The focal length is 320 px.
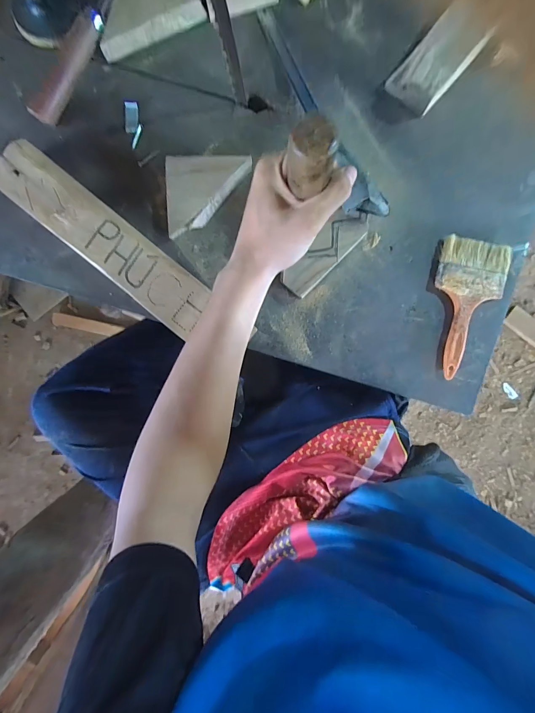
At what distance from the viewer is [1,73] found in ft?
1.421

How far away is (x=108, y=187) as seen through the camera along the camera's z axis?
438 mm

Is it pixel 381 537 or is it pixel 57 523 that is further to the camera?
pixel 57 523

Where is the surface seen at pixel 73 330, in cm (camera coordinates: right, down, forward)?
(-72.0, -9.8, 119.3)

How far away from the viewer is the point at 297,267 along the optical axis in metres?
0.428

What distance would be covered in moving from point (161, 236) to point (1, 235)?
0.743 feet

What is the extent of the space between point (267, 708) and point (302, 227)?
31.1 cm

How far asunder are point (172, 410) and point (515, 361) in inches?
55.72

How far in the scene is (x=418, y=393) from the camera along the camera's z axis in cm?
45.9

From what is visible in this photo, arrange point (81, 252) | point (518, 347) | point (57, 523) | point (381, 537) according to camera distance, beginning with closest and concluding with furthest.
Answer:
1. point (381, 537)
2. point (81, 252)
3. point (57, 523)
4. point (518, 347)

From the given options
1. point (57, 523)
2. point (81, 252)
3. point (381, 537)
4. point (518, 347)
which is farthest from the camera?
point (518, 347)

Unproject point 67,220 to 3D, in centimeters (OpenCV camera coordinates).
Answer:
(-26.0, -17.7, 41.7)

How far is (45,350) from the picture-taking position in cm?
118.4

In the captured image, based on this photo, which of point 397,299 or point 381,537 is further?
point 397,299

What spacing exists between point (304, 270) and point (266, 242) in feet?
0.541

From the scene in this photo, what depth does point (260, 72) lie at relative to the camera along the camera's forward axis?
0.435 meters

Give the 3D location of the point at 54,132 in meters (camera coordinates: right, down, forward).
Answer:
(-0.288, -0.304, 0.435)

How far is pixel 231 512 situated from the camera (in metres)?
0.437

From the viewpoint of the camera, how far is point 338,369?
1.499 ft

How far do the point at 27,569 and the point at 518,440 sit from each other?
1586 millimetres

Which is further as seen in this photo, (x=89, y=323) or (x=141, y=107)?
(x=89, y=323)

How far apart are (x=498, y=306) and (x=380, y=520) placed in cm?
33.8

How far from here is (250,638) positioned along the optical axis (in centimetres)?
22.7
